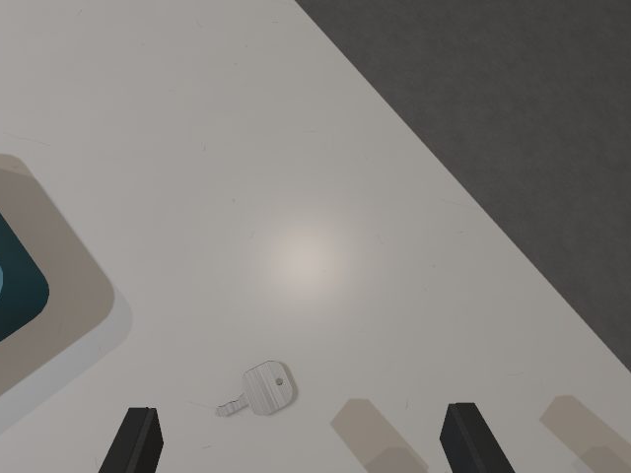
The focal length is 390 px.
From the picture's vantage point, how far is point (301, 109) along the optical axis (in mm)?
269

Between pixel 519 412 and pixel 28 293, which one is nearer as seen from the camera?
pixel 28 293

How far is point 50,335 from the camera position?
20.7cm

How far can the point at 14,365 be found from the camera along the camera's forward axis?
200 mm

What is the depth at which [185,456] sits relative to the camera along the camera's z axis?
20.2 centimetres

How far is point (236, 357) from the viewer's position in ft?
0.72

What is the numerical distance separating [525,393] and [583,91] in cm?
174.7

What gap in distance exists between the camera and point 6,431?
19.2 cm

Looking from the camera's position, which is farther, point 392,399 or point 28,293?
point 392,399

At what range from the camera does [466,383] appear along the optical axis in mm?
237

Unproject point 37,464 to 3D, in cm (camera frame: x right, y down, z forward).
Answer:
(-14.2, 11.7, 19.0)

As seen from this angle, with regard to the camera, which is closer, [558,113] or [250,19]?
[250,19]

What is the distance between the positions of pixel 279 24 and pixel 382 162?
13.0 cm

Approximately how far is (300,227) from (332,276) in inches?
1.47

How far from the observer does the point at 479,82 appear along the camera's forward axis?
1.51 metres

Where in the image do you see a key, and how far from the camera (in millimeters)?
[261, 390], 214 millimeters

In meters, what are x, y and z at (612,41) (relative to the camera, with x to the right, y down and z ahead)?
(1.222, -0.804, 1.668)

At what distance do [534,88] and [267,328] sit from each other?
1695 millimetres
